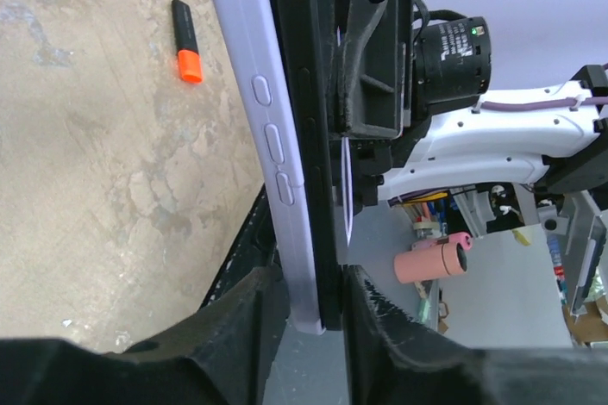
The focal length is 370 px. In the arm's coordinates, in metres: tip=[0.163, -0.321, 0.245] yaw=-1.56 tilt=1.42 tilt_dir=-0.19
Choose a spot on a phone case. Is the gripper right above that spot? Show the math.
Phone case: pixel (255, 112)
Where the gripper would land: (63, 333)
Error right in the image ≈ -0.064 m, after correcting for the viewing angle (in raw pixels, the point is right of the landing spot)
Error up in the image ≈ 0.018 m
Image right, in the arm's axes = (cos(yaw), sin(yaw)) = (cos(-1.56), sin(-1.56)) = (0.011, -1.000)
Image up, in the arm's axes = (-sin(yaw), cos(yaw)) = (1.000, 0.011)
Move = error right × image right + error up × image up = -0.064 × (0.011, -1.000) + 0.018 × (1.000, 0.011) = (0.017, 0.064) m
New position = tip + move = (0.163, -0.321) + (0.017, 0.064) = (0.180, -0.257) m
Distance to move = √(0.017² + 0.064²) = 0.066 m
Lined up (within 0.02 m)? 0.066 ≥ 0.02, so no
